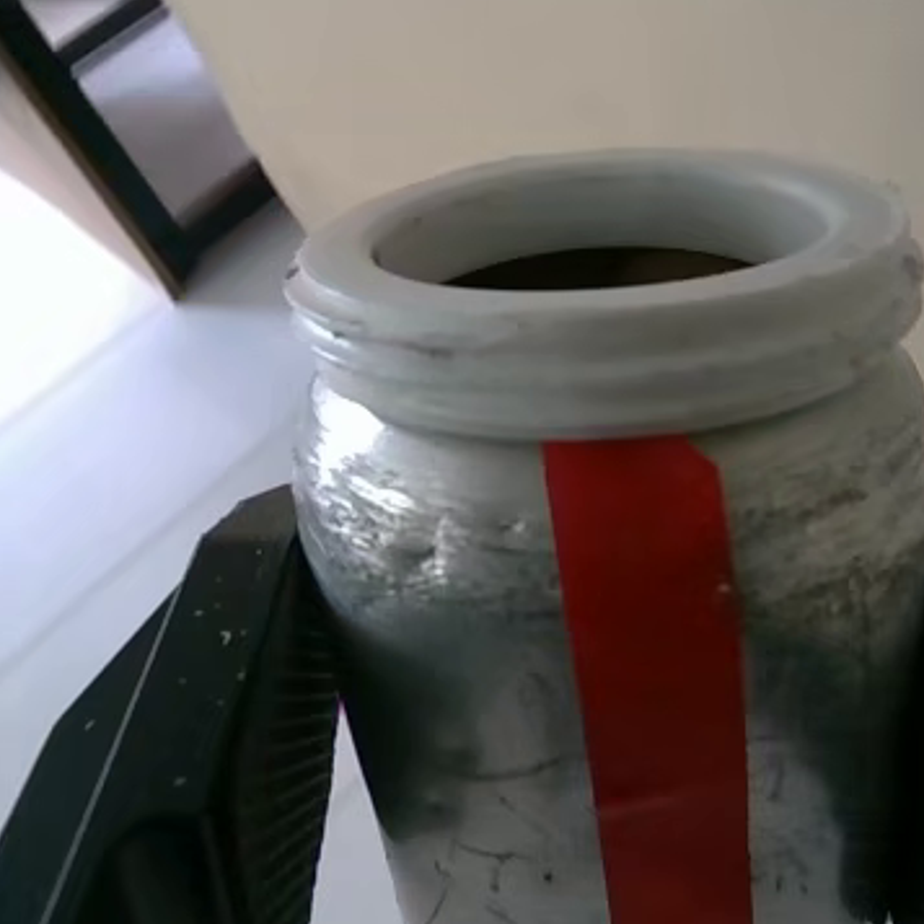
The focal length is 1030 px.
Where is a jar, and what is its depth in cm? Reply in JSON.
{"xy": [617, 513], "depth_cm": 6.0}
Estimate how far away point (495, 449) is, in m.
0.062
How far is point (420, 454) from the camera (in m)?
0.064
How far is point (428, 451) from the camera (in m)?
0.064
